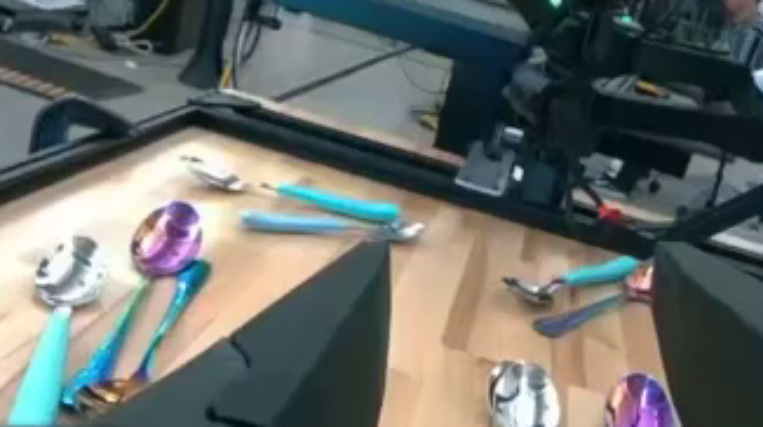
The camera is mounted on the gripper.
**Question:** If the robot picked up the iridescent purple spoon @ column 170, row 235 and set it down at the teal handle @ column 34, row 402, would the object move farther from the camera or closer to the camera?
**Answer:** Closer

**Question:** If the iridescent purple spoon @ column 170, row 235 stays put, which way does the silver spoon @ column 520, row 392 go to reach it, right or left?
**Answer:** Left

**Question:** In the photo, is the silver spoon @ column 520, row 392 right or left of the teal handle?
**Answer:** Right

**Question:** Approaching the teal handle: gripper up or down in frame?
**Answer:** Down

